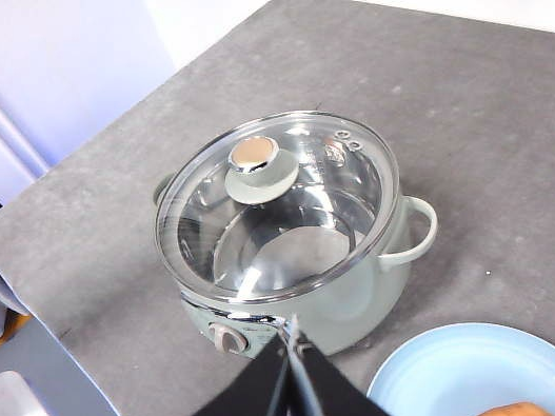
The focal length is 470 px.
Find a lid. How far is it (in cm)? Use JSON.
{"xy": [274, 248], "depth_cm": 56.5}
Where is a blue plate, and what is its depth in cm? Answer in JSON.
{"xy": [458, 371], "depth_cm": 44.0}
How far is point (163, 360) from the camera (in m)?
0.537
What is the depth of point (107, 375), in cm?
54.4
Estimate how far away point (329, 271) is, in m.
0.391
